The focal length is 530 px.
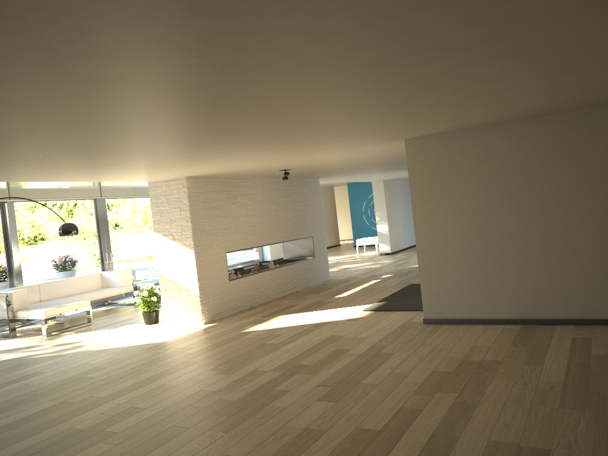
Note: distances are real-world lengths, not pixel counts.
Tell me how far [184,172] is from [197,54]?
4397mm

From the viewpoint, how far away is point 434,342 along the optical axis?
4788mm

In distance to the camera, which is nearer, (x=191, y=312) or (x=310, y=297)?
(x=191, y=312)

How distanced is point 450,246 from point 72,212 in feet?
24.8

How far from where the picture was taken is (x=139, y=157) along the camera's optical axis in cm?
467

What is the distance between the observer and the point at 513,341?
4525 mm

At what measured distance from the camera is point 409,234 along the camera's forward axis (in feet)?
49.5

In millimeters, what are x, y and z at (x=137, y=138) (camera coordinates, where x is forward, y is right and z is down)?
(3709, -1173, -586)

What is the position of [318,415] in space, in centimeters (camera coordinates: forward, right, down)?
(337, 9, 124)

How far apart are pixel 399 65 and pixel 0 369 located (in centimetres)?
540

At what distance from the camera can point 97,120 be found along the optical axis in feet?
9.92

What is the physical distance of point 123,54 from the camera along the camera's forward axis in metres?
1.96

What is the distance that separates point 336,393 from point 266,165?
3.57m

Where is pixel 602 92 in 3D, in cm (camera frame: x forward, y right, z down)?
(398, 226, -97)

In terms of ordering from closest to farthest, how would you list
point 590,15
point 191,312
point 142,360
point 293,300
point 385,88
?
point 590,15
point 385,88
point 142,360
point 191,312
point 293,300

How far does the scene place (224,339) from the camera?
19.3 feet

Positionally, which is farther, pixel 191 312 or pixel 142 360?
pixel 191 312

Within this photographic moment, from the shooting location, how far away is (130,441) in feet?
10.8

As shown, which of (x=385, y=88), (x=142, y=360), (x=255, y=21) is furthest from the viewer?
(x=142, y=360)

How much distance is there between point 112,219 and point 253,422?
839 cm

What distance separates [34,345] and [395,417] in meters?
5.40

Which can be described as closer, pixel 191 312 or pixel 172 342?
pixel 172 342

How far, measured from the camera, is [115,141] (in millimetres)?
3753
